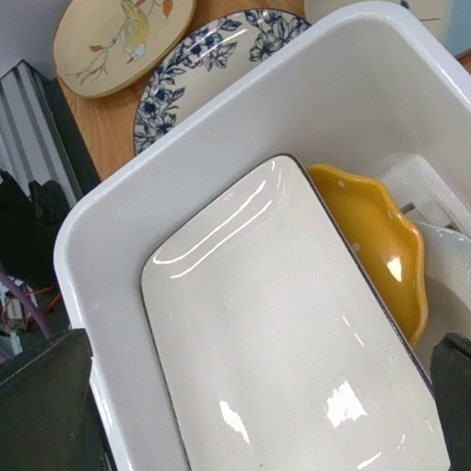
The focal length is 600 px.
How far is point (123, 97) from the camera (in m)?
0.68
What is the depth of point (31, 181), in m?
0.69
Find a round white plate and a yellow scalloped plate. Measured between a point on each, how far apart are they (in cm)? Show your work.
Round white plate: pixel (244, 37), depth ~ 58.0 cm
Yellow scalloped plate: pixel (383, 237), depth ~ 39.0 cm
Offset across the image ~ 22.9 cm
Depth offset = 58.0 - 39.0 = 19.0 cm
Straight-line distance = sqrt(offset across the image**2 + depth offset**2) = sqrt(22.9**2 + 19.0**2) = 29.8 cm
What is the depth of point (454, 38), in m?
0.51
